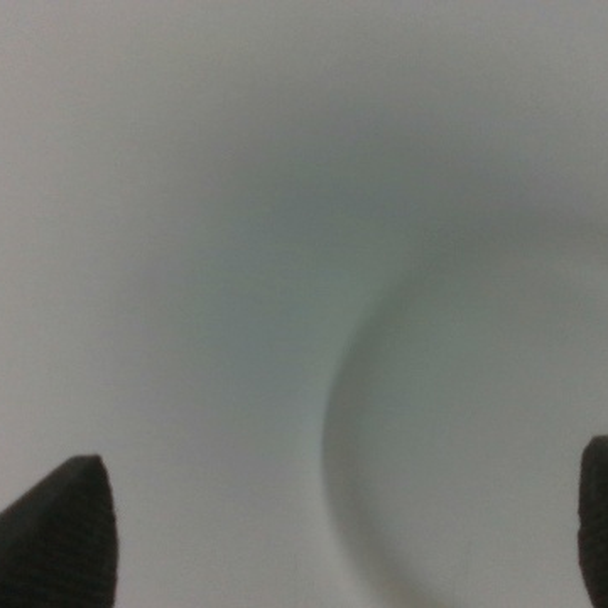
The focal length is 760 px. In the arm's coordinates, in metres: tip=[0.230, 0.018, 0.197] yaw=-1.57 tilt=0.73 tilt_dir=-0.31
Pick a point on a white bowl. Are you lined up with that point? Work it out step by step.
White bowl: at (549, 424)
Where the gripper would land if lowered vertically: (218, 539)
Error right in the image ≈ 0.139 m
Error up in the image ≈ 0.044 m
Image right, in the arm's axes = (cos(yaw), sin(yaw)) = (cos(-1.57), sin(-1.57)) = (0.001, -1.000)
Image up, in the arm's axes = (-sin(yaw), cos(yaw)) = (1.000, 0.001)
Move = error right · image right + error up · image up = 0.139 · (0.001, -1.000) + 0.044 · (1.000, 0.001) = (0.044, -0.139) m
New position = tip + move = (0.230, 0.018) + (0.044, -0.139) = (0.274, -0.121) m
Distance to move = √(0.044² + (-0.139)²) = 0.146 m
Lined up (within 0.02 m)? 0.146 ≥ 0.02, so no
